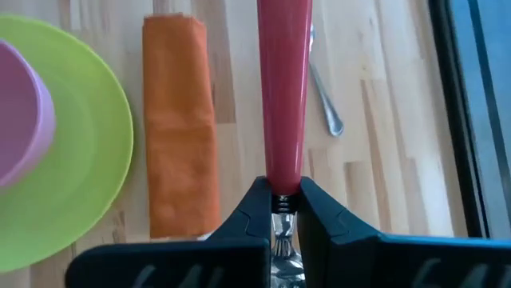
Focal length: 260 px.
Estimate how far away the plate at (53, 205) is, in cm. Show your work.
Actual span ≈ 21.8 cm
Opposite edges: (66, 33), (66, 246)
Span in the image = 246 − 33 = 213 px
Depth = focal length × actual span ÷ span in the image = 260 × 21.8 ÷ 213 = 26.6 cm
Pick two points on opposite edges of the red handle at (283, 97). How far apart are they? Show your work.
Actual span ≈ 1.4 cm
Opposite edges: (263, 97), (305, 97)
Span in the image = 305 − 263 = 42 px
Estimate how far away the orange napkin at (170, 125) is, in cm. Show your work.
Actual span ≈ 7.4 cm
Opposite edges: (146, 127), (214, 123)
Span in the image = √((214 − 146)² + (127 − 123)²) = 68 px
Depth = focal length × actual span ÷ span in the image = 260 × 7.4 ÷ 68 = 28.3 cm
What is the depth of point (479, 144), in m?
0.381
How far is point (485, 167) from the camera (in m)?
0.379
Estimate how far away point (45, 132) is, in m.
0.225
